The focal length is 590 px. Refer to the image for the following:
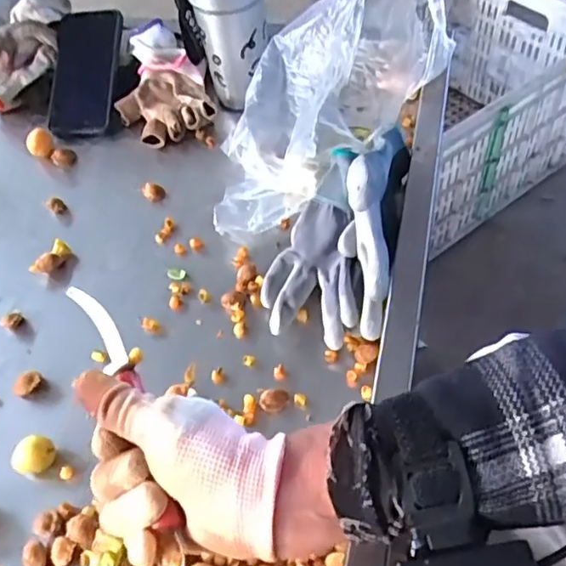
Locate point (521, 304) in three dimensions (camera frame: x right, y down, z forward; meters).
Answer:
(0.413, 0.038, 1.004)

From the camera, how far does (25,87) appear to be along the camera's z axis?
0.744 m

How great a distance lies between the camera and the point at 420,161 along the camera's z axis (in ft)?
1.885

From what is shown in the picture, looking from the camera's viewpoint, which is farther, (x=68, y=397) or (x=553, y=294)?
(x=553, y=294)

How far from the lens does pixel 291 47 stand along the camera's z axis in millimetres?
614

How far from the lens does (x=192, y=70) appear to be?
69.6cm

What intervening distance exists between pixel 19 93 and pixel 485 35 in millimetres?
931

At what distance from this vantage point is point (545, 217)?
1.098 m

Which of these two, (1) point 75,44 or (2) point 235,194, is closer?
(2) point 235,194

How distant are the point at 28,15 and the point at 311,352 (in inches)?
21.30

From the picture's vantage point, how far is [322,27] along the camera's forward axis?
0.594 m

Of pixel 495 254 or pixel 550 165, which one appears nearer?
pixel 495 254

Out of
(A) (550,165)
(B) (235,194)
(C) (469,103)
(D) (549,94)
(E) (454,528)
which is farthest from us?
(C) (469,103)

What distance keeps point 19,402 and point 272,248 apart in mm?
270

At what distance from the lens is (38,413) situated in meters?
0.524

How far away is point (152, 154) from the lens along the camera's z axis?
2.228ft

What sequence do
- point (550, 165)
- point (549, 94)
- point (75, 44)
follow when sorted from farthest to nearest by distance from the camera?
point (550, 165) → point (549, 94) → point (75, 44)

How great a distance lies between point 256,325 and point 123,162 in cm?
27.8

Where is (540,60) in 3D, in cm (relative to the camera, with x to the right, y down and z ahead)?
(50.7, -43.8, 115.7)

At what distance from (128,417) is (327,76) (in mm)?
413

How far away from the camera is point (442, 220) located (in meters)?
1.014

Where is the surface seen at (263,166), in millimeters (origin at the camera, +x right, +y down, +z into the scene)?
(-20, -123, 632)

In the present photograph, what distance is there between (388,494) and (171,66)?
0.574m
